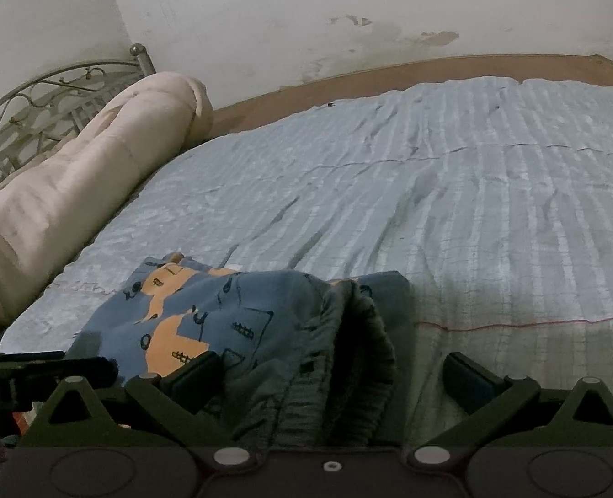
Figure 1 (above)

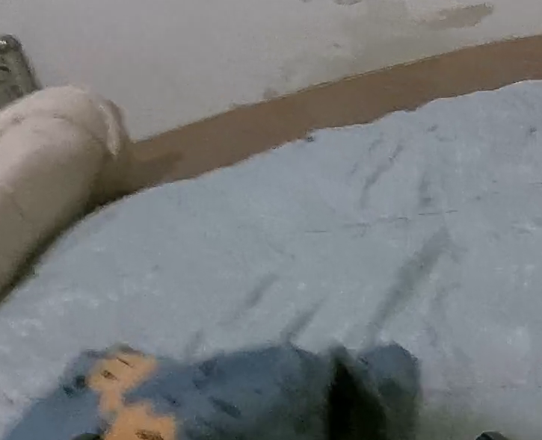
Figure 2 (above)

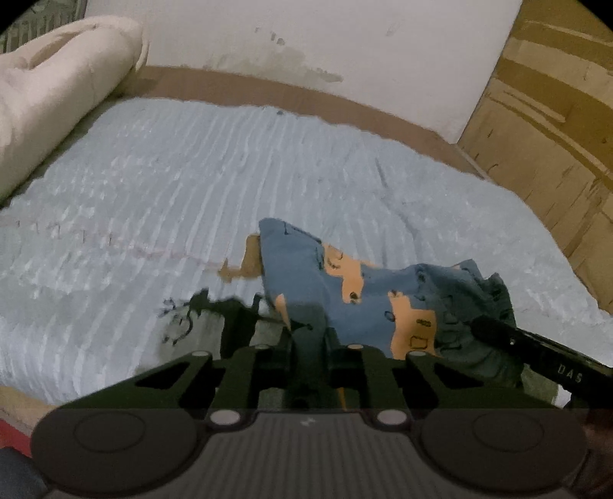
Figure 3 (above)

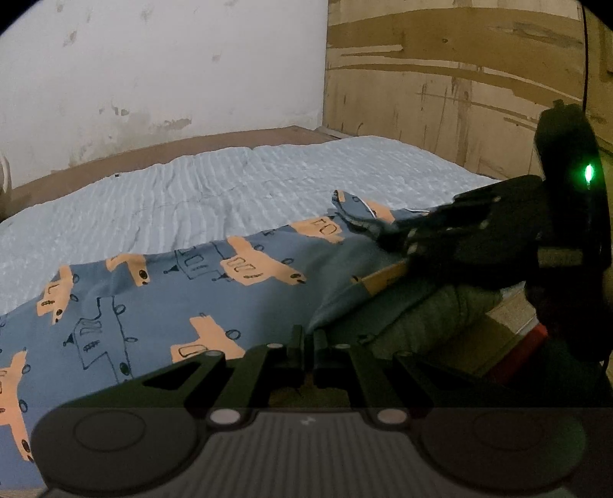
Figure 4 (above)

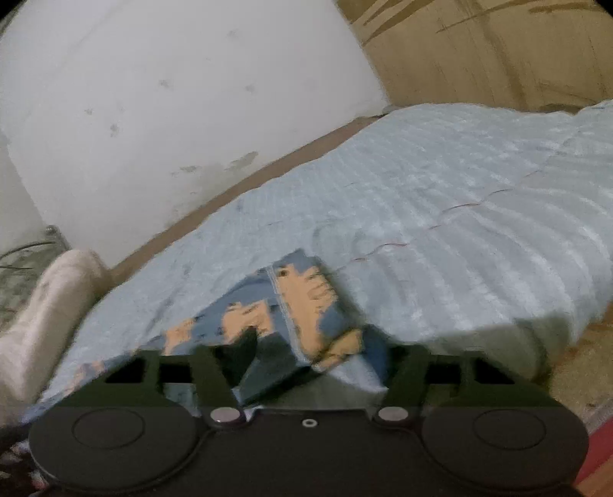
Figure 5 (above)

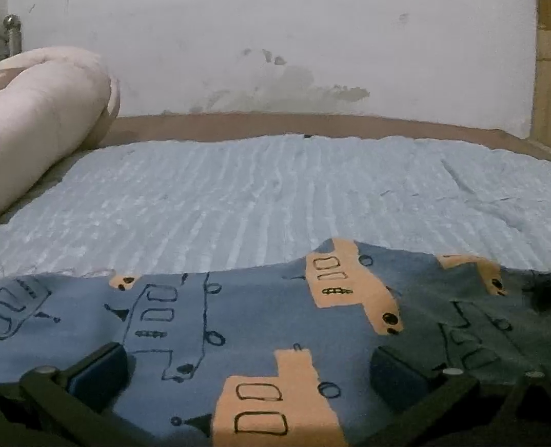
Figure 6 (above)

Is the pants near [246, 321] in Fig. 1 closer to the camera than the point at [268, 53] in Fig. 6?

Yes.

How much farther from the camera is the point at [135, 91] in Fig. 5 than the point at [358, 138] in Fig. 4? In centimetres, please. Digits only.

37.7

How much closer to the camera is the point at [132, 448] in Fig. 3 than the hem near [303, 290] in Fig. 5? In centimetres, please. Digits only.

15.1

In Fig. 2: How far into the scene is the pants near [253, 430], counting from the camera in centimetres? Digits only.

20.4

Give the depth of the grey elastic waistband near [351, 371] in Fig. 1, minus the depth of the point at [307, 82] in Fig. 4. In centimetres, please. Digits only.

-122.4

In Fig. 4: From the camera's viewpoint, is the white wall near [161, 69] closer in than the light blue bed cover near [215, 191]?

No.

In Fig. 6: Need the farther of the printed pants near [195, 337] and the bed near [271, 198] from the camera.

bed

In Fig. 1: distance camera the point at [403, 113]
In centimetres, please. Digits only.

43.6

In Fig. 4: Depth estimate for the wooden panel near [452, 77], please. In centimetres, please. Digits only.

69.7

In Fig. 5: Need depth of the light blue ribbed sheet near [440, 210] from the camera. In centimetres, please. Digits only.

22.7

